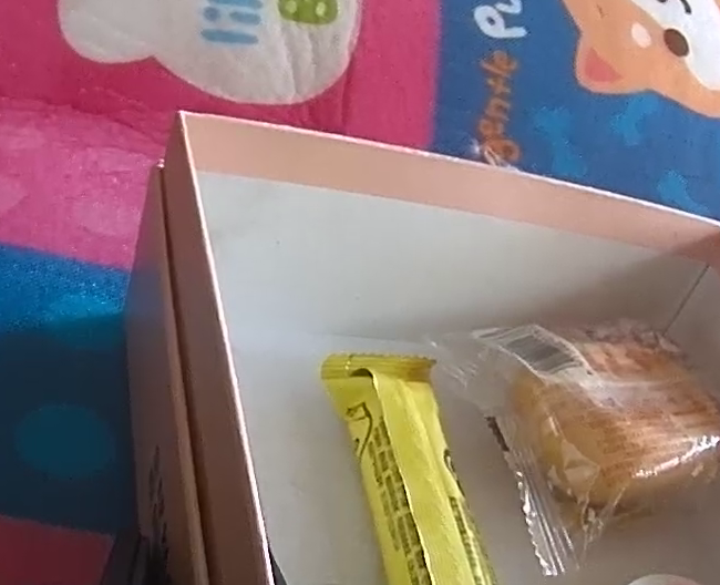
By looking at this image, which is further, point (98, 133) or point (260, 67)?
point (260, 67)

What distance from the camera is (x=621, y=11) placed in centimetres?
40.0

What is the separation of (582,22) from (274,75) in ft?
0.532

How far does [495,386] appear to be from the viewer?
23.0cm

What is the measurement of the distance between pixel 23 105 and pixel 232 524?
0.253m

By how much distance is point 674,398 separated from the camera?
0.235 m

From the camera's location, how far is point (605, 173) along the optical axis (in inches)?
14.98

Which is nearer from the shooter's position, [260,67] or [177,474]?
[177,474]

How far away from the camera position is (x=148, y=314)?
0.177 meters

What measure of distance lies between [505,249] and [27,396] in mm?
136

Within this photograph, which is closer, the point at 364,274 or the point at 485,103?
the point at 364,274

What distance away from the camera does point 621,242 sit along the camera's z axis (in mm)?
244

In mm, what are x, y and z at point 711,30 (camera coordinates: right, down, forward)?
(202, -146, 419)

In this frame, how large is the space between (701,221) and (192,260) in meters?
0.174

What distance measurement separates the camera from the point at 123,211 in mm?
269

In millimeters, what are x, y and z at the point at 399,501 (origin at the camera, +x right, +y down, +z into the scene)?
(10, 46, 182)

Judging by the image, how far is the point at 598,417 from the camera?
0.219 m

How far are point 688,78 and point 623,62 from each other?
0.044m

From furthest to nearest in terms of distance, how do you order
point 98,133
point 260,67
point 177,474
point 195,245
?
point 260,67
point 98,133
point 195,245
point 177,474

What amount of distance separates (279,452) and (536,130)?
23.5 centimetres

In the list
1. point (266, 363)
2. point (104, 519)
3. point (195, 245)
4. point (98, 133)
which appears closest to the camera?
point (195, 245)

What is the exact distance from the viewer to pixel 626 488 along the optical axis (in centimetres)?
21.1

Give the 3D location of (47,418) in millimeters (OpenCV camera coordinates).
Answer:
(-76, 31, 191)
